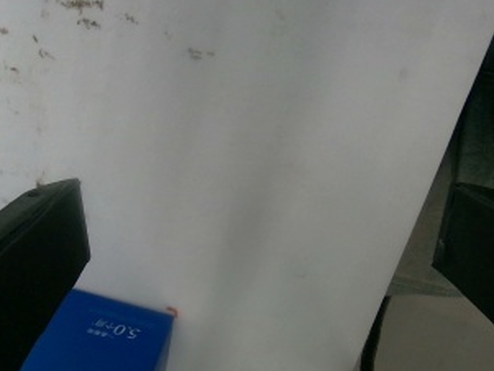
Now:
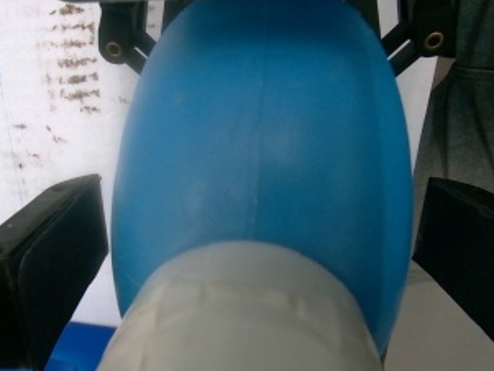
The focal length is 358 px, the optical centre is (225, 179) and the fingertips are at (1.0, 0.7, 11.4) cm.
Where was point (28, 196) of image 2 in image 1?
out of view
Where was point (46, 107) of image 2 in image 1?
[37, 12]
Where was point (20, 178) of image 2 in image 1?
out of view
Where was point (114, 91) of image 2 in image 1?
[121, 5]
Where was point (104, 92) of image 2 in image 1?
[109, 5]
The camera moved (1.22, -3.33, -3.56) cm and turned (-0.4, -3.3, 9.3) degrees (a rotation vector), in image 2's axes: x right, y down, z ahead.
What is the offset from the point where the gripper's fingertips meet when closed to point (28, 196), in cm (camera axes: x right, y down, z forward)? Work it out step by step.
Same point in image 1: out of view, so can't triangulate
Depth by eye ≈ 28.9 cm
Right of the camera = (x - centre x) * depth / focal length = (28 - 225) * 28.9 / 358 = -15.9 cm
Down from the camera = (y - centre y) * depth / focal length = (196 - 179) * 28.9 / 358 = 1.4 cm
Offset = (right, down, depth) - fingertips = (-15.9, 1.4, 28.9) - (1.0, 0.7, 11.4) = (-16.9, 0.7, 17.5) cm
Between the fingers? no
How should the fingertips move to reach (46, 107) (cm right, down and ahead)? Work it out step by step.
Same point in image 1: (37, 12)
Lens distortion: small
Without the rotation = (37, 12) rotated by (0.4, 3.3, -9.3) degrees = (38, 44)
Disparity in y = 44 - 107 = -63 px
Pixels from centre = 44 - 179 = -135 px
Depth = (focal length * move down - pixels from centre * move ahead) / disparity = (358 * (-3.33) - (-135) * (-3.56)) / (-63) = (-1192.14 - 480.6) / (-63) = -1672.74 / (-63) = 26.6 cm
Right of the camera = (x - centre x) * depth / focal length = (46 - 225) * 26.6 / 358 = -13.3 cm
Down from the camera = (y - centre y) * depth / focal length = (107 - 179) * 26.6 / 358 = -5.3 cm
Offset = (right, down, depth) - fingertips = (-13.3, -5.3, 26.6) - (1.0, 0.7, 11.4) = (-14.3, -6.0, 15.2) cm
Between the fingers? no
